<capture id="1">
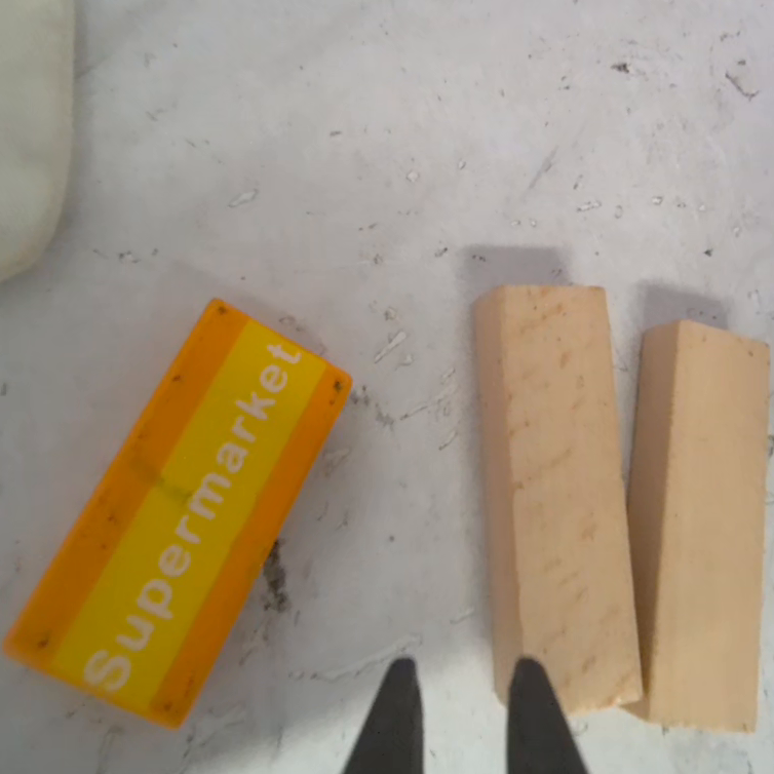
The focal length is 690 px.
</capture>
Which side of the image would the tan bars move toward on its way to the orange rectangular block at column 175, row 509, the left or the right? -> Left
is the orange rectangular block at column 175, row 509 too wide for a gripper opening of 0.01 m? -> Yes
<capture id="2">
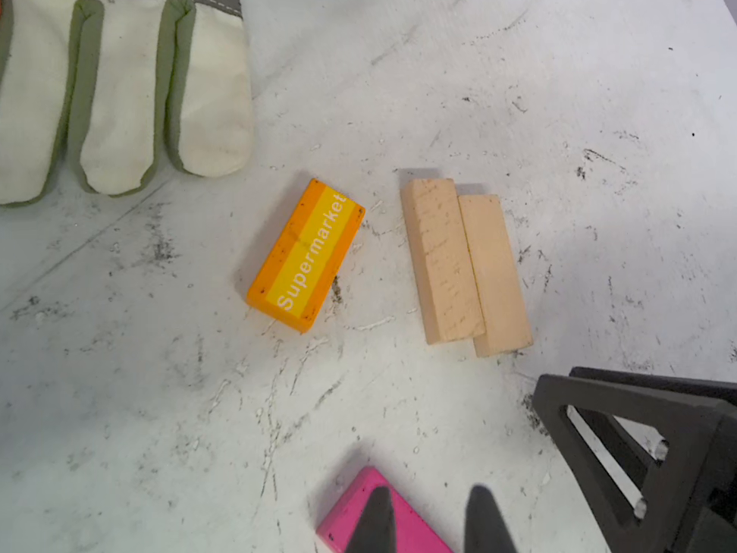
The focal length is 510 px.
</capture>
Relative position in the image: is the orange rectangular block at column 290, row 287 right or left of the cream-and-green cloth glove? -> Right
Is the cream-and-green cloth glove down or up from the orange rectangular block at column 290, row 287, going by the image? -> Up
